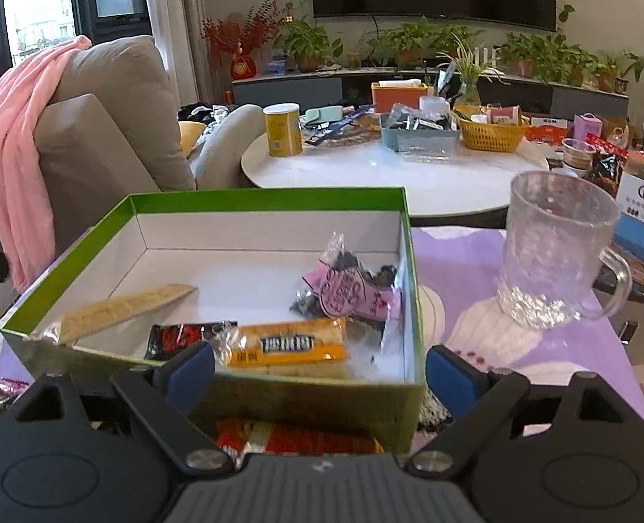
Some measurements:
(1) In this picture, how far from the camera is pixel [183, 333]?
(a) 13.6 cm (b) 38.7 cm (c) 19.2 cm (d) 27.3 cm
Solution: (d)
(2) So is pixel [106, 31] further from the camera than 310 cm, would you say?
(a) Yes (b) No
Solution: (b)
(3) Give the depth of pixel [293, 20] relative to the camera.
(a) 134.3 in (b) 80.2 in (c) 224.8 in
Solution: (b)
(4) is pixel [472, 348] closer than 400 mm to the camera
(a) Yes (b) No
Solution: (a)
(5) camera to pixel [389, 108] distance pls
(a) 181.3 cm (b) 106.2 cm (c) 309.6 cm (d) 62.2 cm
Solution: (b)
